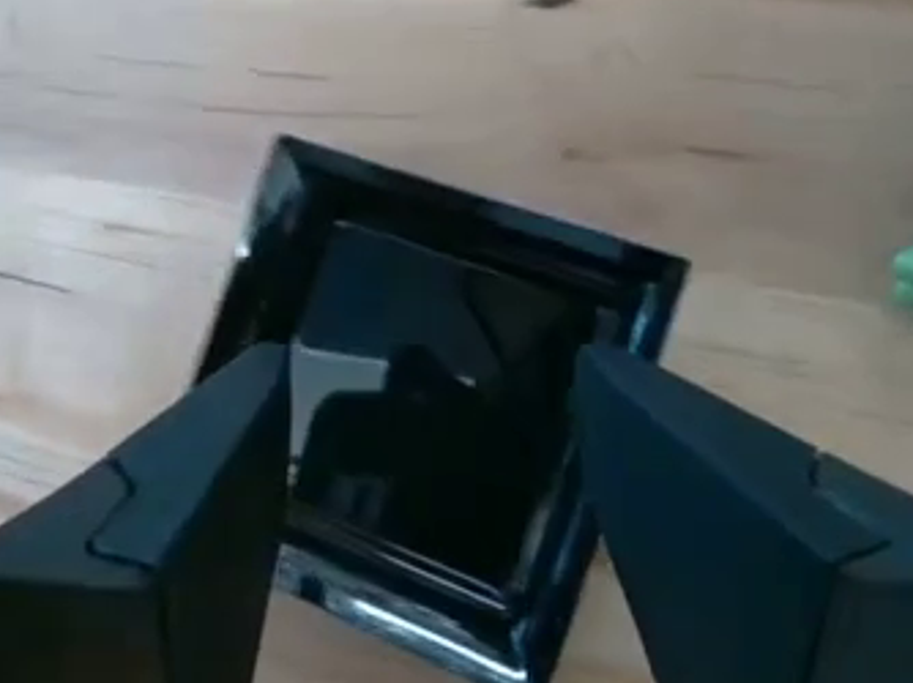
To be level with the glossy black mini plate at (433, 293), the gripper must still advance 25 mm.
